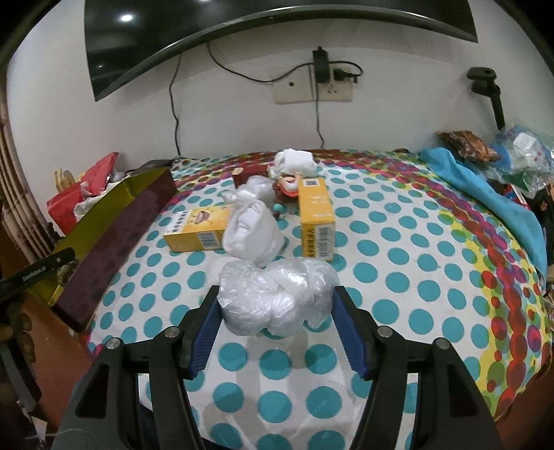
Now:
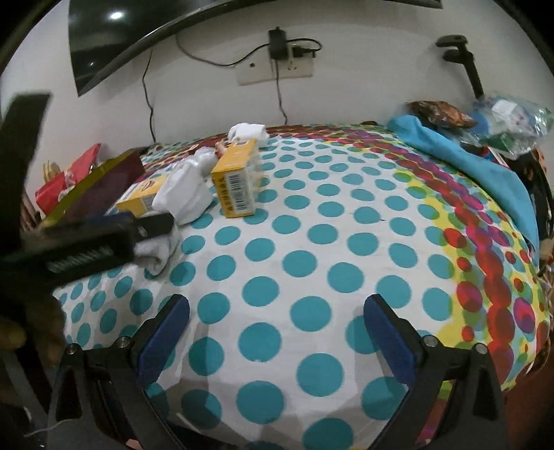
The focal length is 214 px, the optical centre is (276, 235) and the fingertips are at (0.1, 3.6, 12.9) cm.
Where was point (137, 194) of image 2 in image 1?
[192, 228]
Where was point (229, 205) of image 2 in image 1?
[311, 252]
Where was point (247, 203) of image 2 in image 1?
[329, 251]
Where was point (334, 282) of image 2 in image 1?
[414, 326]
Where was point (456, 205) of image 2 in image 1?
[488, 247]
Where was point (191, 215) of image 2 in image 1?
[267, 260]
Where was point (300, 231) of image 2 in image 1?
[379, 279]
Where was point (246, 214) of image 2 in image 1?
[325, 260]
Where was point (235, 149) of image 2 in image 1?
[309, 191]
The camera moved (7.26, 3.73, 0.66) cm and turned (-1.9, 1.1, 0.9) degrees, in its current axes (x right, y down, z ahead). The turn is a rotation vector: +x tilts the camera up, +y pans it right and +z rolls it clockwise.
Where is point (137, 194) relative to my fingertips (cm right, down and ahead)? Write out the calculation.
Same point in image 1: (192, 228)
Lens distortion: too large to triangulate
Depth by eye ≈ 22.7 cm
Right of the camera ≈ -17.6 cm
Down from the camera ≈ -5.1 cm
From the fingertips = (right, down, depth) − fingertips = (-17.6, -5.1, 22.7) − (0.1, 3.6, 12.9) = (-17.7, -8.7, 9.8) cm
Would the fingertips close on that exact spot? no
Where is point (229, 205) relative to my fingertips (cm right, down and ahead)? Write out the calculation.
Same point in image 1: (311, 252)
Lens distortion: small
Corrected for the turn = (311, 252) rotated by (1.9, -1.1, -0.9) degrees = (307, 244)
Parallax in x = 307 − 229 = 78 px
Pixels from centre = 307 − 276 = 31 px
Depth = (focal length × move right − pixels from centre × move ahead) / parallax = (214 × 7.26 − 31 × 0.66) / 78 = (1553.64 − 20.46) / 78 = 1533.18 / 78 = 19.7 cm
Right of the camera = (x − centre x) × depth / focal length = (229 − 276) × 19.7 / 214 = -4.3 cm
Down from the camera = (y − centre y) × depth / focal length = (205 − 235) × 19.7 / 214 = -2.8 cm
From the fingertips = (right, down, depth) − fingertips = (-4.3, -2.8, 19.7) − (0.1, 3.6, 12.9) = (-4.4, -6.4, 6.8) cm
Would the fingertips close on that exact spot? no
